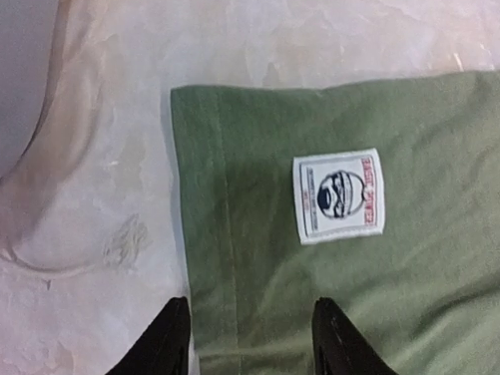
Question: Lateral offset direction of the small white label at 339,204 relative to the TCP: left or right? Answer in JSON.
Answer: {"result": "right"}

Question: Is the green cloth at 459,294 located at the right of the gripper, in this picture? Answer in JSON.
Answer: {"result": true}

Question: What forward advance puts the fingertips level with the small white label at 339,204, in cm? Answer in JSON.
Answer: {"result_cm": 6.3}

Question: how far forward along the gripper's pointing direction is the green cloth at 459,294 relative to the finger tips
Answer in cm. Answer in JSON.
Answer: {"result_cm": 3.3}

